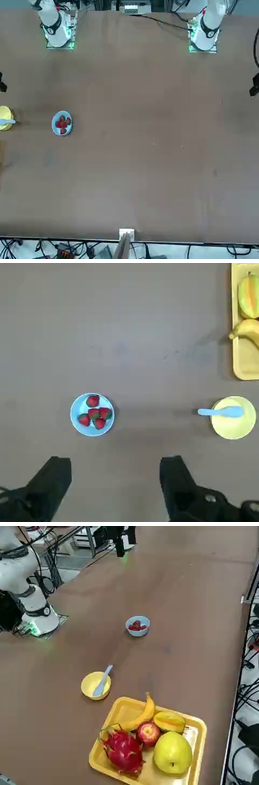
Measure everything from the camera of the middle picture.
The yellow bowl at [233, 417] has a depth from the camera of 0.58 metres.
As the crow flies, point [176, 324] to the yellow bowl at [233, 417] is 0.30 metres.
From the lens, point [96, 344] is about 0.59 metres away.
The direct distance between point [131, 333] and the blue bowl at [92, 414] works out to 0.25 metres.
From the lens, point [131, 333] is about 0.58 metres away.
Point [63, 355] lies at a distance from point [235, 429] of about 0.53 metres.
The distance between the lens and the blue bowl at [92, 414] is 0.57 metres.
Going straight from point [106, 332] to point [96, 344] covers 0.04 metres.
